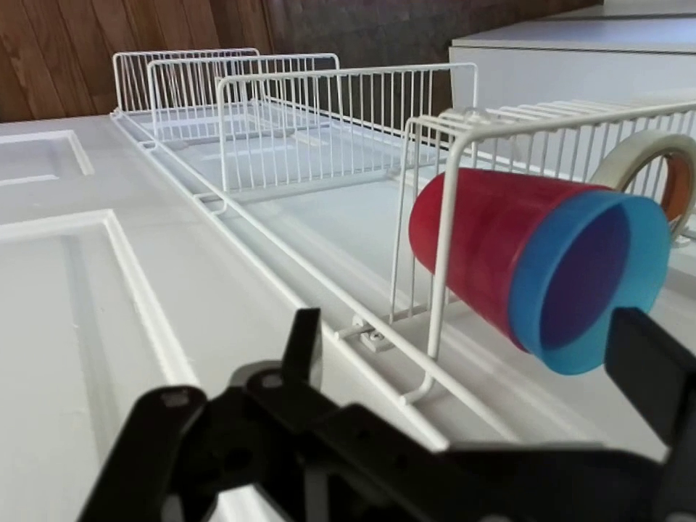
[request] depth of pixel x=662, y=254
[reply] Roughly 10.2 in
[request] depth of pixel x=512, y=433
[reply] Roughly 9.3 in
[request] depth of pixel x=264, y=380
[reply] Roughly 4.5 in
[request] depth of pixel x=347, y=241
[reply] Roughly 17.9 in
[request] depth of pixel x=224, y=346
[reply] Roughly 11.6 in
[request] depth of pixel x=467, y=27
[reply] Roughly 59.7 in
